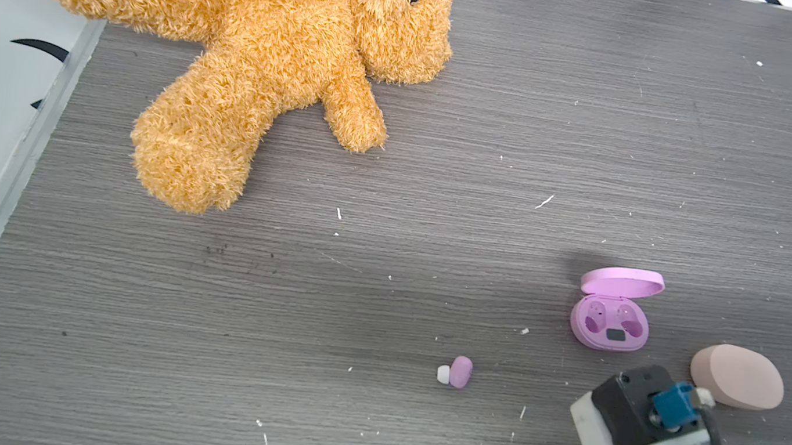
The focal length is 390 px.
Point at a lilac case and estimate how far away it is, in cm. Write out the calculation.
Pixel: (609, 323)
Edges: (602, 350), (627, 268)
Size in the image = √((627 − 602)² + (350 − 268)²) = 86 px
Physical size ≈ 6.2 cm
Distance = focal length × physical size ÷ size in the image = 390 × 6.2 ÷ 86 = 28.1 cm
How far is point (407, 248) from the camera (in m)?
0.330
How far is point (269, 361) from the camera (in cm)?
28.5
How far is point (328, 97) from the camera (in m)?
0.338
